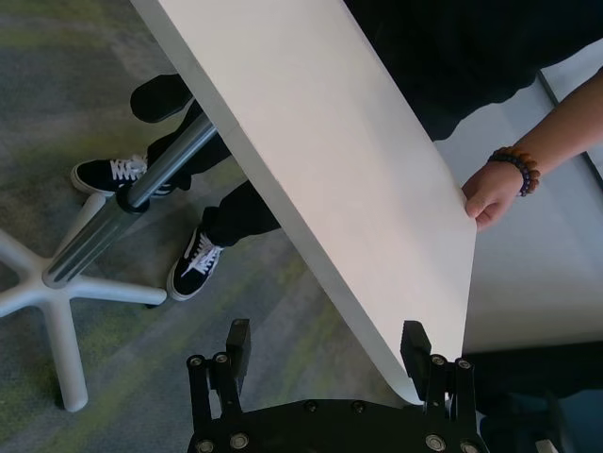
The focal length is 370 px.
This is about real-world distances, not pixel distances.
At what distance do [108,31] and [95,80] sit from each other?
26.0cm

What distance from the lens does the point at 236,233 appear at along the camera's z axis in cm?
102.9

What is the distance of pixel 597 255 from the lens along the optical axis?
1.272 meters

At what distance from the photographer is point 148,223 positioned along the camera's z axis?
106.9 centimetres

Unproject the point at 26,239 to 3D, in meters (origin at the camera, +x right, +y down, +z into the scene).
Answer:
(-0.612, 0.023, 0.819)

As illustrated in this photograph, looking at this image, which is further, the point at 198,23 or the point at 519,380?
the point at 519,380

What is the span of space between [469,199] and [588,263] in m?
1.104

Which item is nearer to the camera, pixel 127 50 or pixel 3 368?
pixel 3 368

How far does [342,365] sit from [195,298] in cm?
67.2

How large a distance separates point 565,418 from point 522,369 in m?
0.222

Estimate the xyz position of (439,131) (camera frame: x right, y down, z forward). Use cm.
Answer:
(26.0, -18.3, 69.8)

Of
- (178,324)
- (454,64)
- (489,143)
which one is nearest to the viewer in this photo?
(454,64)

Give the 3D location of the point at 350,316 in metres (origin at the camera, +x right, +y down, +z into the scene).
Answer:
(0.029, 0.052, 0.220)

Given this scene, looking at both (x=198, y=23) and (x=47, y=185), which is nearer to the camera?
(x=198, y=23)

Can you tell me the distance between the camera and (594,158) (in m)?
1.148

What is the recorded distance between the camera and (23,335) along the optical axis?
2.432ft

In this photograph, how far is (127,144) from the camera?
113.1 cm

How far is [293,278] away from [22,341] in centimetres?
88.4

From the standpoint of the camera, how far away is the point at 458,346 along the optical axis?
11.28 inches

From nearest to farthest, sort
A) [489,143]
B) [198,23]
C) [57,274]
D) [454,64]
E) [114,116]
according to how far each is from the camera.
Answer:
[198,23]
[454,64]
[57,274]
[114,116]
[489,143]

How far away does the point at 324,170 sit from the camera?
9.98 inches

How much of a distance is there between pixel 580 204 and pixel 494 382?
743 millimetres

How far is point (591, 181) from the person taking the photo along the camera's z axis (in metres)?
1.196
